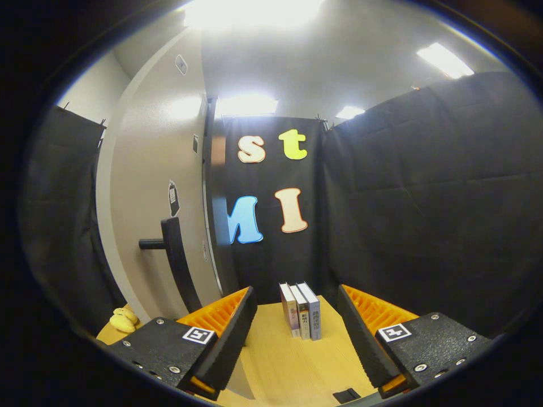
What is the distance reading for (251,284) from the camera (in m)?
1.067

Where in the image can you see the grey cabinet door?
(159, 187)

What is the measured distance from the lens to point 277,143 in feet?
4.164

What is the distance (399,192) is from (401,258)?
36.5cm

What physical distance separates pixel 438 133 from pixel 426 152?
121mm

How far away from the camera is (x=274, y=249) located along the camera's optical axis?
111.7 cm

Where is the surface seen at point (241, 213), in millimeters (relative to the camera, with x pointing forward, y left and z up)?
(1151, 191, -73)

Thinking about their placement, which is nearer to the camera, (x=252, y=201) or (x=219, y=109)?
(x=219, y=109)

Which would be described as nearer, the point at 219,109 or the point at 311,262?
the point at 219,109

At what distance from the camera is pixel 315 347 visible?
0.412 meters

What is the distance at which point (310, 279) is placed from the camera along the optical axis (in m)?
1.086

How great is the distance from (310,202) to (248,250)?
52.8 centimetres

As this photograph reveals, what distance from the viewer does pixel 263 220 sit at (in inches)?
45.27

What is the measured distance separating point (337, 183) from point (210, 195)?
909 millimetres

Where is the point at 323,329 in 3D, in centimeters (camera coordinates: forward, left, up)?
(51.1, -16.9, -53.2)

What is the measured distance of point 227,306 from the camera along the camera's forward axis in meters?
0.115

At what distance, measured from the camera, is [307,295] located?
0.503 meters
